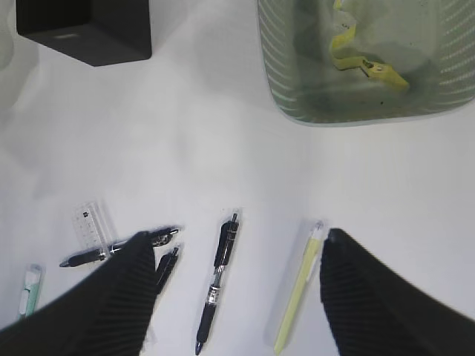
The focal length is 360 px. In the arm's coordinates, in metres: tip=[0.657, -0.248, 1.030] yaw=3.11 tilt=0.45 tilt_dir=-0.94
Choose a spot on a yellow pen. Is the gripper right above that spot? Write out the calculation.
Yellow pen: pixel (315, 240)
Going straight down, the gripper lands at: (301, 172)
Error right in the image: about 0.015 m
Error up in the image: about -0.062 m
Image right, in the arm's axes = (cos(yaw), sin(yaw)) = (cos(3.11), sin(3.11)) = (-1.000, 0.032)
Image up, in the arm's axes = (-sin(yaw), cos(yaw)) = (-0.032, -1.000)
Move = error right * image right + error up * image up = 0.015 * (-1.000, 0.032) + (-0.062) * (-0.032, -1.000) = (-0.013, 0.062) m
Target = tip + move = (0.657, -0.248) + (-0.013, 0.062) = (0.644, -0.186) m
Length of the move = sqrt((-0.013)^2 + 0.062^2) = 0.063 m
Lined up (within 0.02 m)? 0.063 >= 0.02, so no
